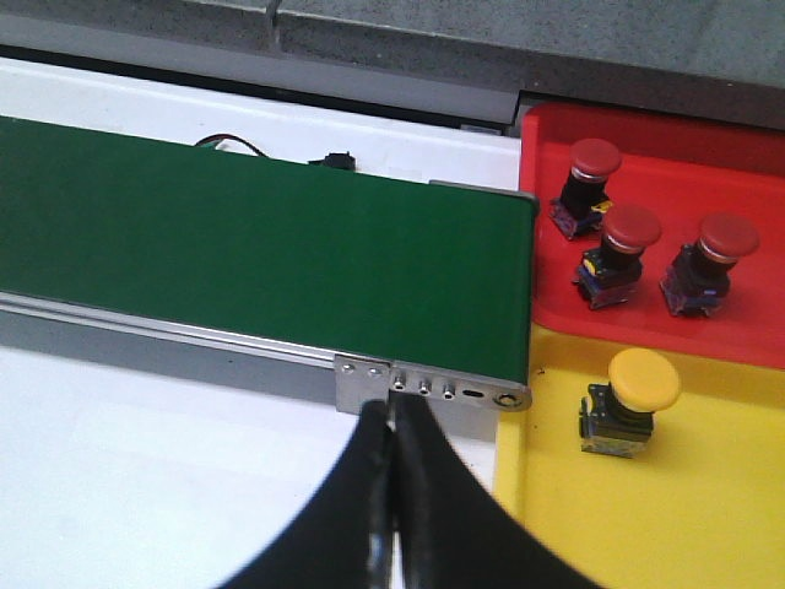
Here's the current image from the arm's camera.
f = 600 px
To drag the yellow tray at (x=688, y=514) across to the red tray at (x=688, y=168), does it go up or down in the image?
Up
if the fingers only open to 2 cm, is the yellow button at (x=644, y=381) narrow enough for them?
No
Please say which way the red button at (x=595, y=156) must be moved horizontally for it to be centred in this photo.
Left
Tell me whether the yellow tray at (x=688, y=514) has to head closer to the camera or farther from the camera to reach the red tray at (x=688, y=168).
Farther
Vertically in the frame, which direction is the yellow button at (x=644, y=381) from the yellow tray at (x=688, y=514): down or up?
Up
